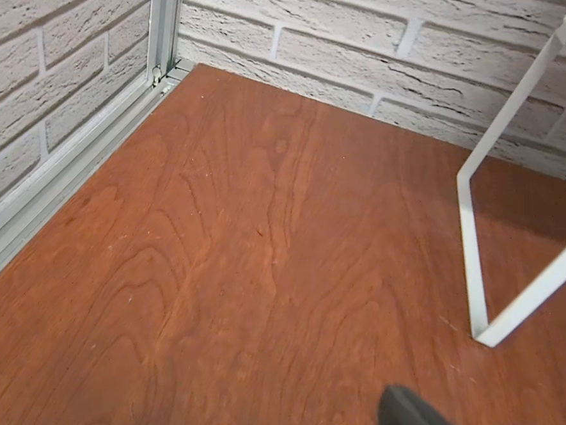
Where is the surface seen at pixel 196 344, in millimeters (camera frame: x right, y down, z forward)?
(-60, 82, 294)

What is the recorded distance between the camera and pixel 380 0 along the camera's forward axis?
20.16 inches

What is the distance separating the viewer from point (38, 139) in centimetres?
38.3

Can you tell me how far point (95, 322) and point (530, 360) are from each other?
0.310 metres

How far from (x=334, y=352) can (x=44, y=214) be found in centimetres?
24.3

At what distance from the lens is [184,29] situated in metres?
0.578

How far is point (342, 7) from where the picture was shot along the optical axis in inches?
20.63

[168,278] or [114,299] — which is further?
[168,278]

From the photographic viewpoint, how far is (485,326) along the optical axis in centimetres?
37.5

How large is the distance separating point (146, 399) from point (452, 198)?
354mm

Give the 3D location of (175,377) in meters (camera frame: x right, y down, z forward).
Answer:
(-0.069, 0.097, 0.275)

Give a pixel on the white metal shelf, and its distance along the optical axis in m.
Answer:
(474, 244), 0.440 m

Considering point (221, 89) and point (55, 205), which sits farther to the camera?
point (221, 89)

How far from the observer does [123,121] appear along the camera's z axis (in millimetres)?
454

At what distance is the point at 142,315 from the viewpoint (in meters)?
0.294

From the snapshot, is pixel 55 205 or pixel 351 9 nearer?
pixel 55 205

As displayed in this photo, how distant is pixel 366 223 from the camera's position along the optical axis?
16.68 inches

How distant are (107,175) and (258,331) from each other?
18.6cm
